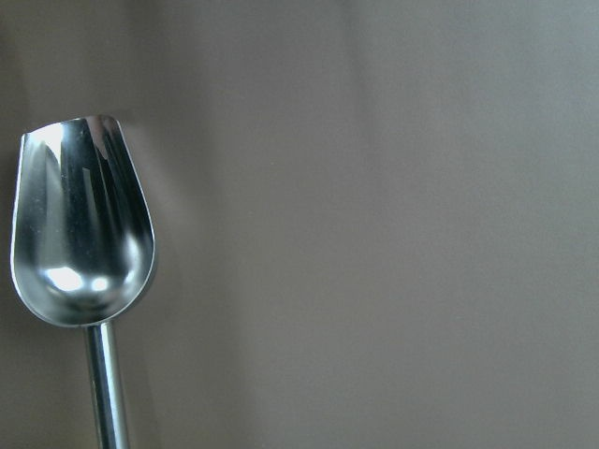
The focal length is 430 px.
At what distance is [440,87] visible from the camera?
32.0 cm

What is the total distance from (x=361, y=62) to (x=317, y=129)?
5.9 centimetres

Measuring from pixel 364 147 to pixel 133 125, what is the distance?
0.566 ft

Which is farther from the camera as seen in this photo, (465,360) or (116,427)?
(465,360)

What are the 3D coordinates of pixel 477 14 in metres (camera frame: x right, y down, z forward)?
(0.130, -0.153, 0.317)

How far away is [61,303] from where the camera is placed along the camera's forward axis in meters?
0.290

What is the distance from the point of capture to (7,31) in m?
0.315

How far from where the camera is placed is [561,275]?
33.0 centimetres

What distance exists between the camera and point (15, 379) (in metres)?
0.332

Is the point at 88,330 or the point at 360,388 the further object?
the point at 360,388

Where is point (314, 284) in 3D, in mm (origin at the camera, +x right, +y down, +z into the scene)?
(11, 47, 330)

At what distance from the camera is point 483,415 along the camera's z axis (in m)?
0.337

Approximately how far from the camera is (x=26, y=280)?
11.32 inches

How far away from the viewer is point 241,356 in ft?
1.092

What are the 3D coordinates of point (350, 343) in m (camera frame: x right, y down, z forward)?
(0.038, 0.093, 0.333)

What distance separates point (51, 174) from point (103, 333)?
118 millimetres

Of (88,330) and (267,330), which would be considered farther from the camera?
(267,330)

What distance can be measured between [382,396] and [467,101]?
0.233 meters

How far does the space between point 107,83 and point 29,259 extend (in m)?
0.136

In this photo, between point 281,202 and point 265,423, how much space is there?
0.172 m

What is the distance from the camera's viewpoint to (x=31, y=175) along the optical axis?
11.91 inches
